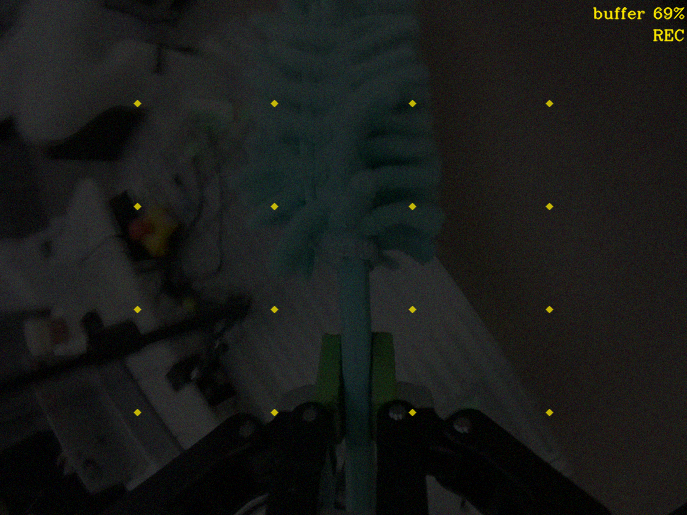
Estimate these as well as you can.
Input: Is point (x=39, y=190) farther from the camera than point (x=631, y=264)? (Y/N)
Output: Y
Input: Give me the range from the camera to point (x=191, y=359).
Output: about 68.5 cm
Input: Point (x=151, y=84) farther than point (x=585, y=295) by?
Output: about 17.8 cm
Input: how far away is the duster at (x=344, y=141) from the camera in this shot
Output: about 10.8 cm
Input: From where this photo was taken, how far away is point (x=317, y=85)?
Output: about 11.3 cm
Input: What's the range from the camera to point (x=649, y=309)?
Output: about 30.6 cm
